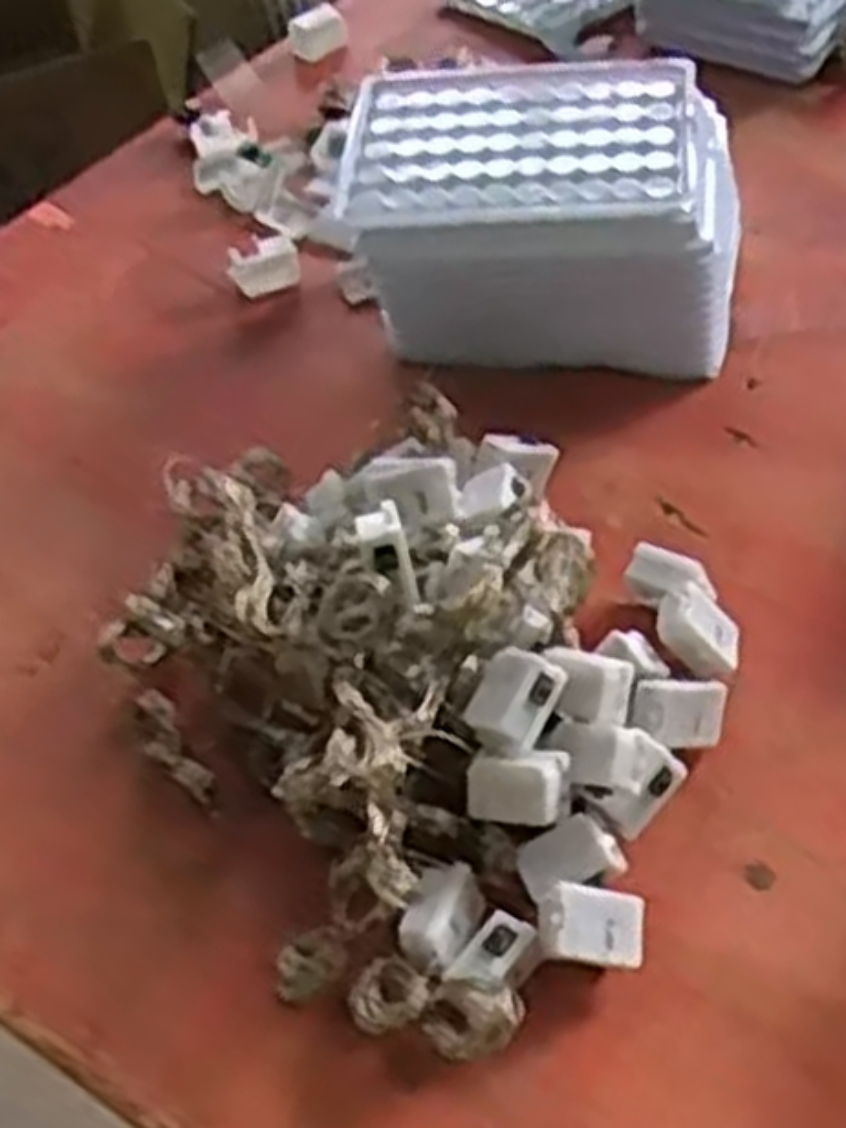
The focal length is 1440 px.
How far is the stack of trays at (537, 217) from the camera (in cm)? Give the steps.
Endpoints: (332, 212), (741, 212)
Physical size ≈ 15.8 cm
Apparent size = 741 - 332 = 409 px
Distance = focal length · physical size / apparent size = 1440 · 15.8 / 409 = 55.6 cm
